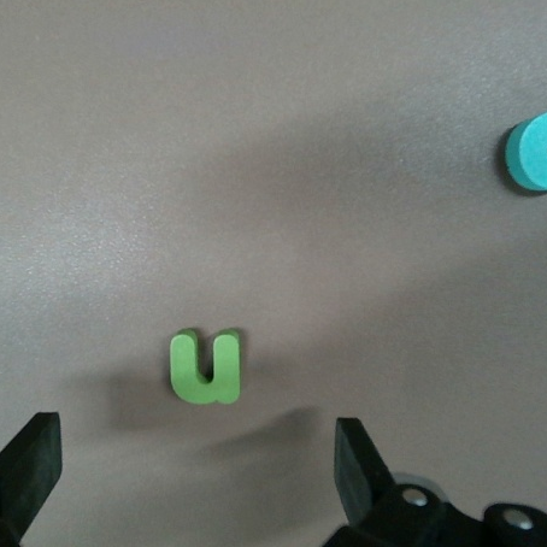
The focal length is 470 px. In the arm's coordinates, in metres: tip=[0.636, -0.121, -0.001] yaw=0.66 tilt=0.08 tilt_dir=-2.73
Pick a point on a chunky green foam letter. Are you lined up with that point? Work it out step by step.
Chunky green foam letter: pixel (190, 384)
Going straight down, the gripper lands at: (200, 434)
Error right in the picture ≈ -0.001 m
Error up in the picture ≈ 0.021 m
Picture right, in the arm's axes = (cos(yaw), sin(yaw)) = (cos(0.66), sin(0.66)) = (0.790, 0.613)
Picture up, in the arm's axes = (-sin(yaw), cos(yaw)) = (-0.613, 0.790)
Move = error right × picture right + error up × picture up = -0.001 × (0.790, 0.613) + 0.021 × (-0.613, 0.790) = (-0.014, 0.016) m
Target = tip + move = (0.636, -0.121) + (-0.014, 0.016) = (0.622, -0.105) m
Distance to move = √((-0.014)² + 0.016²) = 0.021 m
Lined up (within 0.02 m)? 0.021 ≥ 0.02, so no
